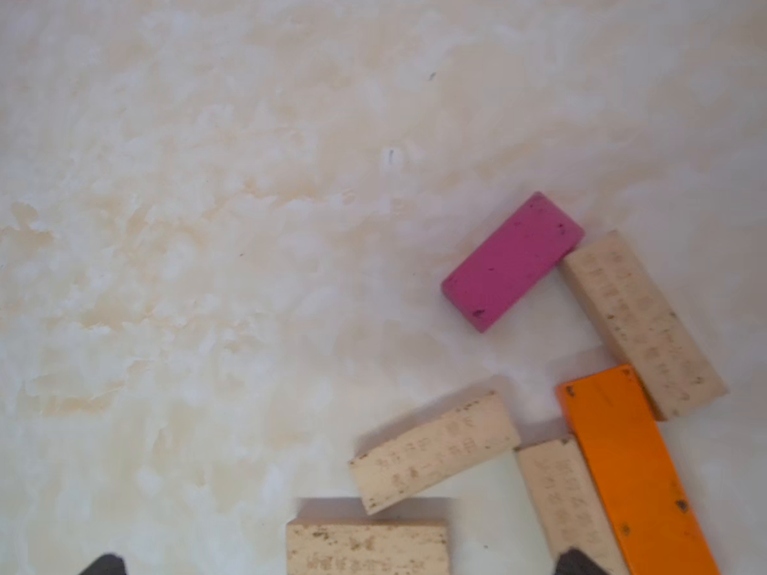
**Question:** What's the minimum gripper opening that fits around the magenta block seen at (538, 236)? (in inches)
**Answer:** 1.1

**Question:** What is the maximum extent of the magenta block seen at (538, 236)? (in inches)
**Answer:** 2.5

**Question:** Let me know the depth of the plain block seen at (366, 554). (in inches)
**Answer:** 7.7

